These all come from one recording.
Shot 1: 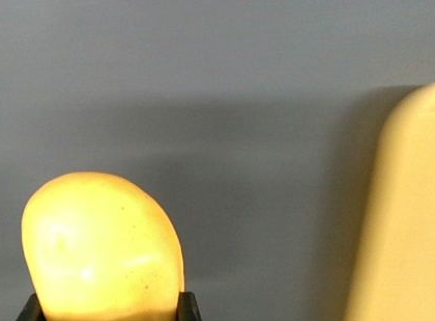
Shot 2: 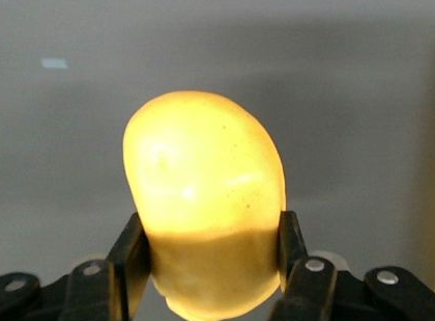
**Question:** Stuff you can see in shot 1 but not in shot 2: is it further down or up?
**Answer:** up

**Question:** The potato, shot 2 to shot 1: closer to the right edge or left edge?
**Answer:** left edge

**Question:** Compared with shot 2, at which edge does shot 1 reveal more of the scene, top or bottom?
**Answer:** top

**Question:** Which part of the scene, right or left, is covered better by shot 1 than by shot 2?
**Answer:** right

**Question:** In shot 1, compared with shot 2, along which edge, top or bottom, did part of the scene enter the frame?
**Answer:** top

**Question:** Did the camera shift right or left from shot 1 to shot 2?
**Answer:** left

